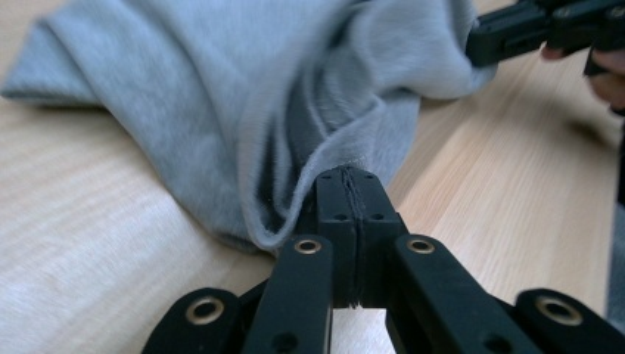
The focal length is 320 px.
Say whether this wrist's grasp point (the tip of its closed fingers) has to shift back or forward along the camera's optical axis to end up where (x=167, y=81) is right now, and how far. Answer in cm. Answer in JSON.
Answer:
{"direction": "forward", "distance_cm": 1.9}

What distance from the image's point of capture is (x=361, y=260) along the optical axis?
0.078 meters

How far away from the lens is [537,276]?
0.515ft

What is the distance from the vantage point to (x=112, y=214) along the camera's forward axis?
11.4cm

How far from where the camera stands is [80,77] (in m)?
0.119

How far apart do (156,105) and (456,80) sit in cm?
16.2

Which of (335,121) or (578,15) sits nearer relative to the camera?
(335,121)

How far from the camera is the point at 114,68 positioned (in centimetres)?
12.3

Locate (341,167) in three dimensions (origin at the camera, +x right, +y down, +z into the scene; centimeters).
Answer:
(1.1, -0.3, 11.3)

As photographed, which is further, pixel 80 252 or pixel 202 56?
pixel 202 56

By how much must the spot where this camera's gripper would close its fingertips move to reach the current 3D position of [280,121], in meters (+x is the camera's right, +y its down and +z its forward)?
(-0.021, -0.026, 0.000)

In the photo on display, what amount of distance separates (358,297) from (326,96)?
3.48 inches

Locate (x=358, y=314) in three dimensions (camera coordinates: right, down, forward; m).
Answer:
(0.017, 0.048, 0.110)

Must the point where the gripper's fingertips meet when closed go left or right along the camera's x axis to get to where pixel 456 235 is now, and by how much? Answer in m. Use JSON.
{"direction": "right", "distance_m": 0.060}

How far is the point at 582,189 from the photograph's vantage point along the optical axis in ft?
0.696

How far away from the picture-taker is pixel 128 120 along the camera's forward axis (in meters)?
0.117

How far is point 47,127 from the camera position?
0.112 metres

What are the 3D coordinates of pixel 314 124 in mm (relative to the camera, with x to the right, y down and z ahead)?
(1, -20, 121)

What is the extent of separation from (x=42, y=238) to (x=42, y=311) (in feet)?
0.078

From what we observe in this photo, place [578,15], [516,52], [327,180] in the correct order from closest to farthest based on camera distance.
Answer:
[327,180] → [578,15] → [516,52]

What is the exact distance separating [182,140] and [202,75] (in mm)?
31

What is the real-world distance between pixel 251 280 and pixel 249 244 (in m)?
0.012

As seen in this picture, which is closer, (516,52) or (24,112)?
(24,112)

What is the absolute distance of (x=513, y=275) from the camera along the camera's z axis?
0.502ft

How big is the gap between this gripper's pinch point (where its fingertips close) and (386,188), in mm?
52

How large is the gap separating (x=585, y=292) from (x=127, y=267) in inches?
8.28

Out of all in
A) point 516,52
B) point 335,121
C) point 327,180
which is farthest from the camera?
point 516,52
